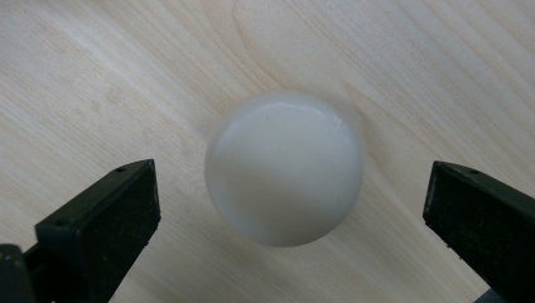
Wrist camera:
1. How wide is the round off-white soap bar, so I know how far to open the claw?
A) 6 cm B) 3 cm
A)
2. Find the distance between the round off-white soap bar and the camera.
A) 22 cm B) 11 cm
B)
